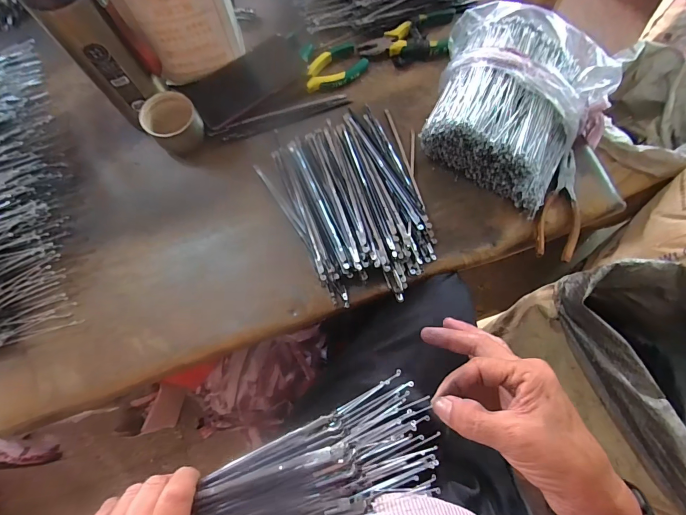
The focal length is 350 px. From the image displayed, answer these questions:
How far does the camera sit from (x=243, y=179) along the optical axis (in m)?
0.478

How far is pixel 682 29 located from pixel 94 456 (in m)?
2.271

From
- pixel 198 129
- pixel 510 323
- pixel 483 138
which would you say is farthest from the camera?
pixel 510 323

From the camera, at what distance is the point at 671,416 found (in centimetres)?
39.7

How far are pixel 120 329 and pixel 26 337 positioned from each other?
0.094 metres

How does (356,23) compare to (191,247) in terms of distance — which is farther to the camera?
(356,23)

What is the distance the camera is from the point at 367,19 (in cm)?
51.7

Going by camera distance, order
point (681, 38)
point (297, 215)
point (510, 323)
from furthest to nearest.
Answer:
point (681, 38)
point (510, 323)
point (297, 215)

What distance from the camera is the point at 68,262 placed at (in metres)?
0.447

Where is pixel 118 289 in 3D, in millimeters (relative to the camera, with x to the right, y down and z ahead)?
(-264, 40, 440)

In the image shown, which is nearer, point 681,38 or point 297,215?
point 297,215

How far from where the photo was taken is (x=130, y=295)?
0.437m

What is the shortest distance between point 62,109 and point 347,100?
38.3 cm

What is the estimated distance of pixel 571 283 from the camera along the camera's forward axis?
50.9cm

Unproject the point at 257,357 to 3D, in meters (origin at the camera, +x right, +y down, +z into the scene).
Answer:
(-0.195, 0.233, 0.822)

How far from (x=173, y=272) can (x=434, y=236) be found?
0.322 meters

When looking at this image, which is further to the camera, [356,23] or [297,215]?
[356,23]

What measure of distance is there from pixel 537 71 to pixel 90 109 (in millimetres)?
577

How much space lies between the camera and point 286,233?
0.439 m

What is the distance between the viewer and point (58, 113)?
20.21 inches

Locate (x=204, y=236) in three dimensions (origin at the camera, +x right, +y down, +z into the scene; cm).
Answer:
(-17.1, -2.4, 45.8)

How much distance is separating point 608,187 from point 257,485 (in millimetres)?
527

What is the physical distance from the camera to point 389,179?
1.422ft
